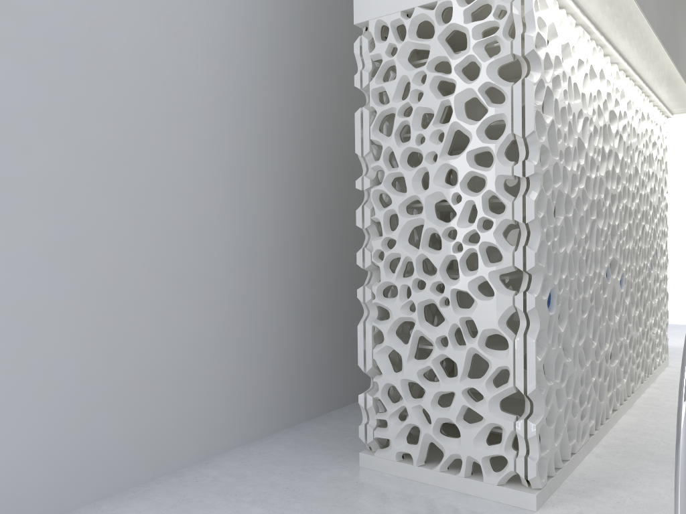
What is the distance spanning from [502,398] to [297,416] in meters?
2.17

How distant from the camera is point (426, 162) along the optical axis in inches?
151

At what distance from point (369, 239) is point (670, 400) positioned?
3722 millimetres

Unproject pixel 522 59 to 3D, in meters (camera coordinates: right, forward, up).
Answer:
(1.06, 3.50, 1.17)

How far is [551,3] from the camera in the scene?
3.68m

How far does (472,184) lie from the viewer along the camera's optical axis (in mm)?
4646

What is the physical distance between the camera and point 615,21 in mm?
4280

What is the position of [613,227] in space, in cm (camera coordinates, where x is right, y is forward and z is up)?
(233, 511, 26)

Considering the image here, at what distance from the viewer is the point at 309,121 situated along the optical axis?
5346mm

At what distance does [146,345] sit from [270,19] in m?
2.83

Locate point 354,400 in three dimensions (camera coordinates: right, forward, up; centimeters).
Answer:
(11, 590, -143)

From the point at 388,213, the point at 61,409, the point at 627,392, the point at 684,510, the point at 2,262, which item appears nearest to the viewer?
the point at 684,510

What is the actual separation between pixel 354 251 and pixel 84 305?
2.87m

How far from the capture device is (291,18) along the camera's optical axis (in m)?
5.14

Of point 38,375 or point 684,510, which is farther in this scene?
point 38,375

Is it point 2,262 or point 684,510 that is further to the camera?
point 2,262

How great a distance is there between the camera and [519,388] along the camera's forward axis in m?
3.50

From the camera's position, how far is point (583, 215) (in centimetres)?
428

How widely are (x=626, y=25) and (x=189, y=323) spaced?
3.86 metres

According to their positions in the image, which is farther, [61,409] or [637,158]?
[637,158]

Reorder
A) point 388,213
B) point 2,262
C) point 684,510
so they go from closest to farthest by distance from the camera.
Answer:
point 684,510
point 2,262
point 388,213

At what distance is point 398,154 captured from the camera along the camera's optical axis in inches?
156

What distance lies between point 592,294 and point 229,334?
279cm
